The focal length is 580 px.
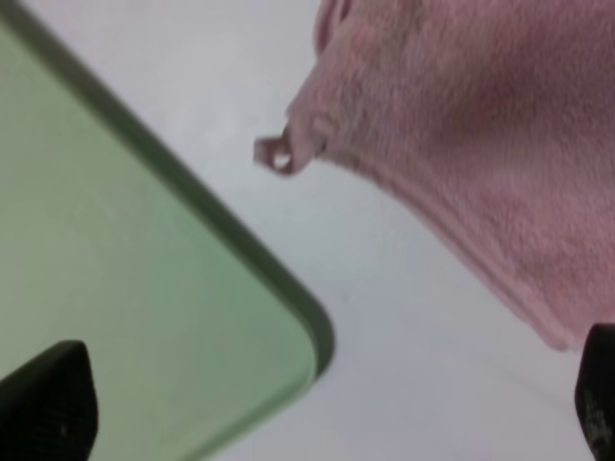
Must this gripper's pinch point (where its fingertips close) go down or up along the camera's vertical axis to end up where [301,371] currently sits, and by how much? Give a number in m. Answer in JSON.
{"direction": "down", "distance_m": 0.041}

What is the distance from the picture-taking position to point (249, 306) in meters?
0.296

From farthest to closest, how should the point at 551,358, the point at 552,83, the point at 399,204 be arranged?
the point at 399,204 > the point at 552,83 > the point at 551,358

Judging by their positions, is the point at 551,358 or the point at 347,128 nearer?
the point at 551,358

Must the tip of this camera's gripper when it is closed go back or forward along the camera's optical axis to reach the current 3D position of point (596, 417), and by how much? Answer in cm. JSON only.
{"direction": "back", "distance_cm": 3.1}

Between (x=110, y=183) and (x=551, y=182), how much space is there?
201 millimetres

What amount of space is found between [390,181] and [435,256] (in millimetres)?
50

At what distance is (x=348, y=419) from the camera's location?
31.2cm

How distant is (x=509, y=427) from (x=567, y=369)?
0.208 m

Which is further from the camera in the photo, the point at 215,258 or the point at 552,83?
the point at 215,258

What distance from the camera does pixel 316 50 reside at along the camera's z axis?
23.9 cm

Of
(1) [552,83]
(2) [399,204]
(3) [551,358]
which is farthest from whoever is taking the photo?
(2) [399,204]

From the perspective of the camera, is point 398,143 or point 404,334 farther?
point 404,334

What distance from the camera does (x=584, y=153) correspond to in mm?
217

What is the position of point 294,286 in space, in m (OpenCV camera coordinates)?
(-0.009, 0.026, 0.288)

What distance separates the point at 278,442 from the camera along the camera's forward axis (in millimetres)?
329

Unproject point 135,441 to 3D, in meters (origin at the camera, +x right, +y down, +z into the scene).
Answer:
(-0.033, 0.038, 0.109)

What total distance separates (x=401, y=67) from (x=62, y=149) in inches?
6.73

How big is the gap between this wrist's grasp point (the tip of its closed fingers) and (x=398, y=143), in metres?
0.128

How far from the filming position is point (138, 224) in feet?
0.960

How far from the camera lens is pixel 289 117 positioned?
0.221 metres

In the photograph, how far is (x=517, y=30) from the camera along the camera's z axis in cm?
20.6

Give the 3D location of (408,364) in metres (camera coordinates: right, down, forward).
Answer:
(0.048, 0.065, 0.290)

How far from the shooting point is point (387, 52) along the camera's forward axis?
0.210m

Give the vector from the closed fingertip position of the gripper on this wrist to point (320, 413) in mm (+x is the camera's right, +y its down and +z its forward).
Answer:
(1, 66, 191)

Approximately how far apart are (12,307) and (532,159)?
0.284 meters

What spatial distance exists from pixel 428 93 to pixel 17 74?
0.191 meters
